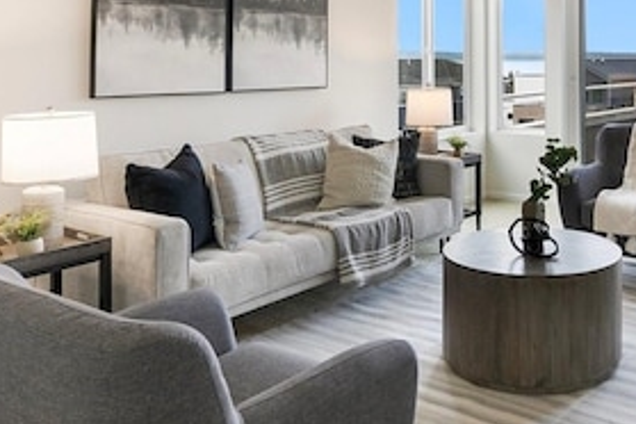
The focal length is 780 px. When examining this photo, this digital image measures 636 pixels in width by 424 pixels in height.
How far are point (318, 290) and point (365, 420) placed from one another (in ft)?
9.70

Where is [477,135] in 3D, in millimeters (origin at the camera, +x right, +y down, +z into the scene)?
(1509, -724, 7194)

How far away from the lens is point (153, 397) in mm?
1303

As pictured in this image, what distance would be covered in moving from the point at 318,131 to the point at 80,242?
214 centimetres

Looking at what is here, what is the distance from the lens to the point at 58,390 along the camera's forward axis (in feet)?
4.53

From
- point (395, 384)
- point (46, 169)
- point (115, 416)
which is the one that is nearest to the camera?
point (115, 416)

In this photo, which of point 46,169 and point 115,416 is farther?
point 46,169

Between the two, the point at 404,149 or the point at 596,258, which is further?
the point at 404,149

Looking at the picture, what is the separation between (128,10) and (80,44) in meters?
0.31

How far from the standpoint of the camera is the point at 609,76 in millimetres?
6513

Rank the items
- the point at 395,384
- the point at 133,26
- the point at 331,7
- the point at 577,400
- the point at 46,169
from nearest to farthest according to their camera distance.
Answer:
the point at 395,384 → the point at 577,400 → the point at 46,169 → the point at 133,26 → the point at 331,7

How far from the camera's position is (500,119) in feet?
23.5

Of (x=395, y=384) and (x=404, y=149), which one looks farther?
(x=404, y=149)

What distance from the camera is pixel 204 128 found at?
4.78 m

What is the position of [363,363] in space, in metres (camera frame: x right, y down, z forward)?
(0.10, 0.33, 1.71)

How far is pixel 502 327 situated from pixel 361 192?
5.83ft

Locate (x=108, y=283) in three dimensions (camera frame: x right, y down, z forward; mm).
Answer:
(-832, 298, 3433)

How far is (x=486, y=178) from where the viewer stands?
729 centimetres

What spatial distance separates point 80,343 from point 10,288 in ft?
0.92

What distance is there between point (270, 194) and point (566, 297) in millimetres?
2074

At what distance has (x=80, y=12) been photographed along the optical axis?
166 inches

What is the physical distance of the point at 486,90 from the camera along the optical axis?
23.5 feet

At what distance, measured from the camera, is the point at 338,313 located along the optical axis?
4220mm
